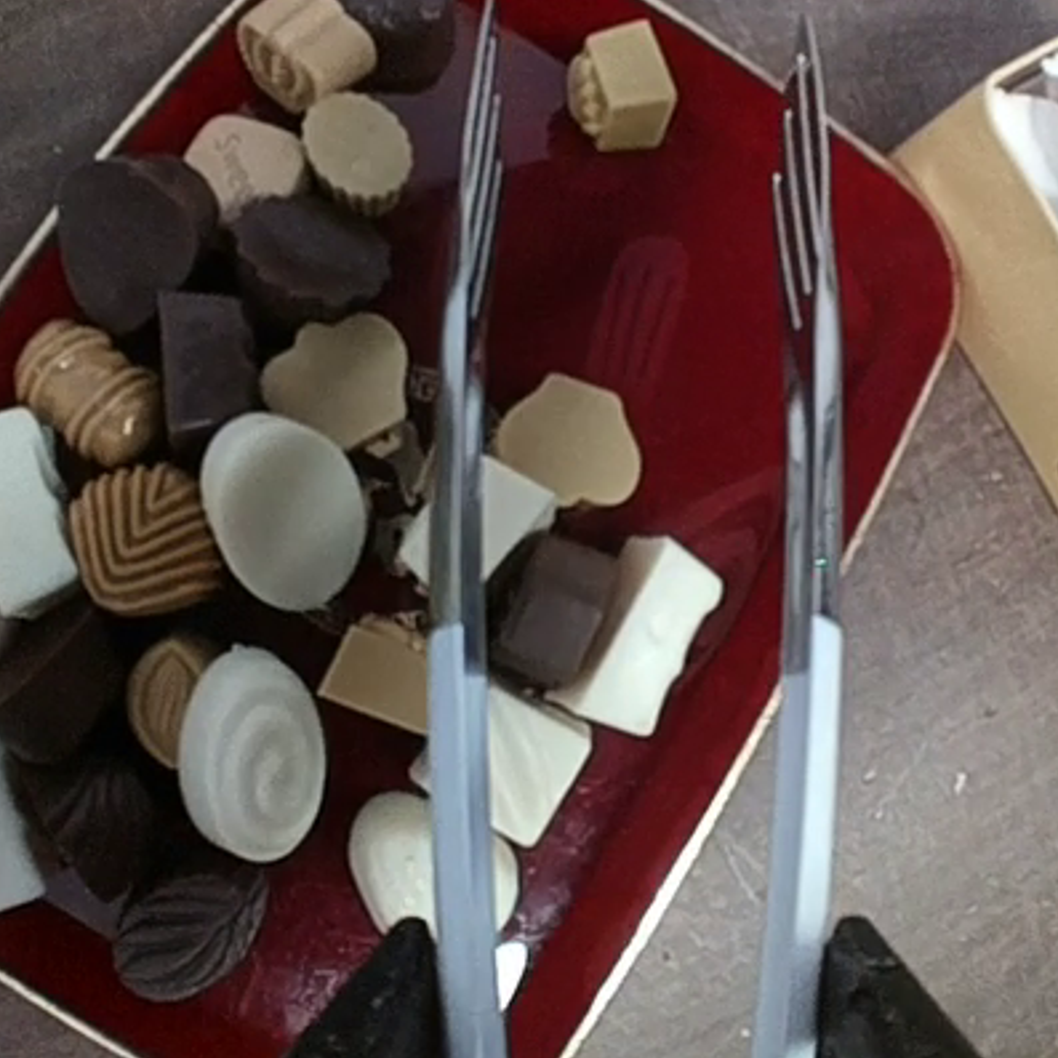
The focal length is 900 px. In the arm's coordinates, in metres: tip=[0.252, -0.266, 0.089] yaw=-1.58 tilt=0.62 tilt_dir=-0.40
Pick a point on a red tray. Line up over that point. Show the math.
Red tray: at (635, 259)
Going straight down, the gripper lands at: (536, 839)
Error right in the image ≈ 0.023 m
Error up in the image ≈ 0.117 m
Image right, in the arm's axes = (cos(yaw), sin(yaw)) = (cos(-1.58), sin(-1.58)) = (-0.009, -1.000)
Image up, in the arm's axes = (-sin(yaw), cos(yaw)) = (1.000, -0.009)
Move = error right × image right + error up × image up = 0.023 × (-0.009, -1.000) + 0.117 × (1.000, -0.009) = (0.117, -0.024) m
Target = tip + move = (0.252, -0.266) + (0.117, -0.024) = (0.369, -0.290) m
Length of the move = √(0.117² + (-0.024)²) = 0.119 m
Lined up before moving (within 0.02 m)? 0.119 ≥ 0.02, so no
